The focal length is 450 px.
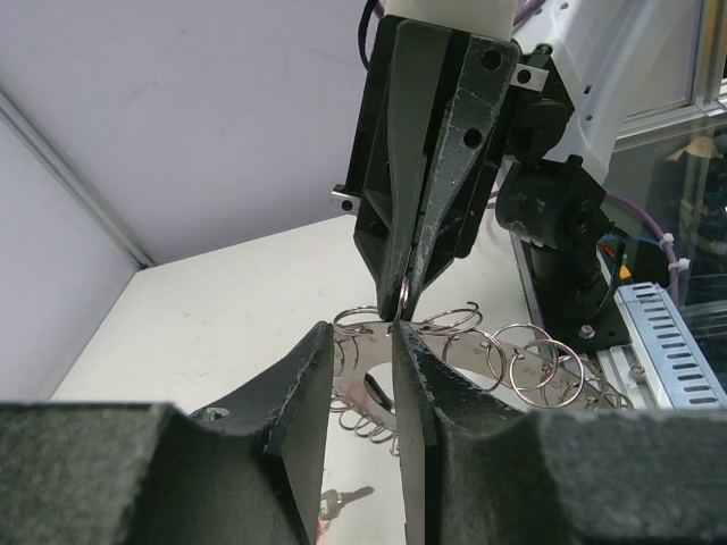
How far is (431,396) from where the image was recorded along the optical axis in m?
0.084

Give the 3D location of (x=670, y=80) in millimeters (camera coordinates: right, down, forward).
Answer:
(431, -277, 619)

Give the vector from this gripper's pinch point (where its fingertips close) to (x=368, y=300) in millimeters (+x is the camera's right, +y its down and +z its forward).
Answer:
(6, 12, 423)

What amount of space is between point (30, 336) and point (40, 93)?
38.8cm

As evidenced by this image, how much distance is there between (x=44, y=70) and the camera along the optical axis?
2.236 feet

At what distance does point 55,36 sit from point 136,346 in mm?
473

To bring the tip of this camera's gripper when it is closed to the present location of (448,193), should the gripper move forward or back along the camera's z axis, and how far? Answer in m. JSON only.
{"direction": "forward", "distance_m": 0.025}

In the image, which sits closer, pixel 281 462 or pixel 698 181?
pixel 281 462

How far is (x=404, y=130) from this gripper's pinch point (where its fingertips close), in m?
0.086

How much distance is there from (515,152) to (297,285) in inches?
16.20

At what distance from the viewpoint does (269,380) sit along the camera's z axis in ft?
0.305

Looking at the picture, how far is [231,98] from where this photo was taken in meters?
0.685

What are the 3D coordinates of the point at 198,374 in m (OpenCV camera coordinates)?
(-0.219, 0.128, 0.586)

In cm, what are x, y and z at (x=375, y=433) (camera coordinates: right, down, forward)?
(1.1, 14.9, 42.5)

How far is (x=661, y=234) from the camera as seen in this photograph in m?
0.472

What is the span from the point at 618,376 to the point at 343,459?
26.1cm

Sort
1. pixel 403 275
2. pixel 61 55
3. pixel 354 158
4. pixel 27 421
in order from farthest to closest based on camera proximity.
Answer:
pixel 61 55 → pixel 354 158 → pixel 403 275 → pixel 27 421

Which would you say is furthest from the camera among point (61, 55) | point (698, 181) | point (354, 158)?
point (61, 55)

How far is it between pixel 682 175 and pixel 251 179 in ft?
2.113

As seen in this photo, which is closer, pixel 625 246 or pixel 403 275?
pixel 403 275

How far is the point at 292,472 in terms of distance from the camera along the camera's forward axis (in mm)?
68

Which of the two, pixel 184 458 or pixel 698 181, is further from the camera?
pixel 698 181

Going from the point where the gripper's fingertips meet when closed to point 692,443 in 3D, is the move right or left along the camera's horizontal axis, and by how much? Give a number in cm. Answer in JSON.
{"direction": "right", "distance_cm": 2.4}

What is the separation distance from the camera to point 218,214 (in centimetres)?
83.9

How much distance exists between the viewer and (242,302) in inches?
26.33

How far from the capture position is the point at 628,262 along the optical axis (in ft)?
1.575

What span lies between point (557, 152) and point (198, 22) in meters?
0.522
